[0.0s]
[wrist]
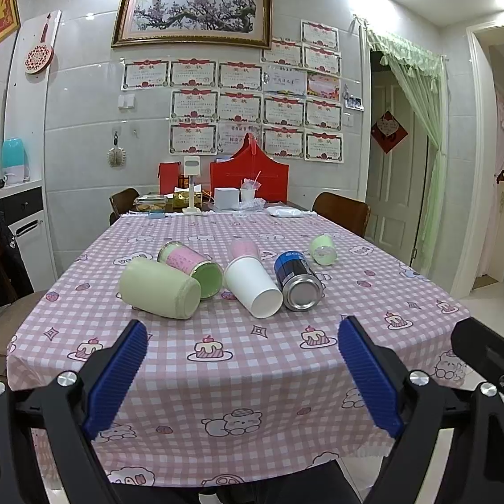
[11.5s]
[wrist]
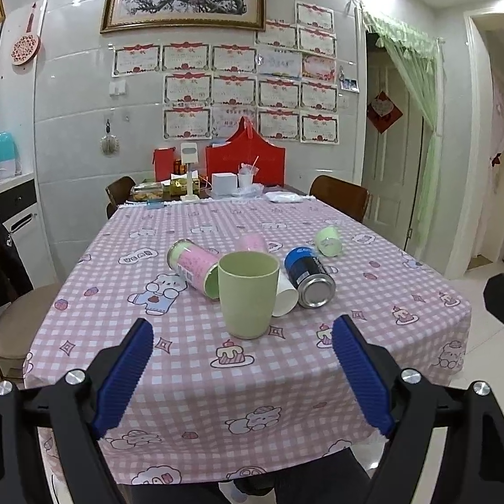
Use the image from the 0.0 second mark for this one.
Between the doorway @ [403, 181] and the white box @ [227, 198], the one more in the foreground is the white box.
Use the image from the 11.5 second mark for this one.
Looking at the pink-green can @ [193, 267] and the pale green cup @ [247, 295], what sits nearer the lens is the pale green cup.
